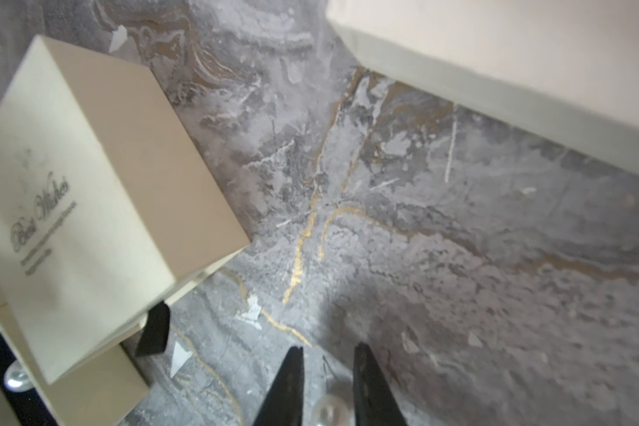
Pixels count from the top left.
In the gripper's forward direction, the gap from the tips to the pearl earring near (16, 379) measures 17 mm.
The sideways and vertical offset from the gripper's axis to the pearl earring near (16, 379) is 139 mm left and 36 mm down.
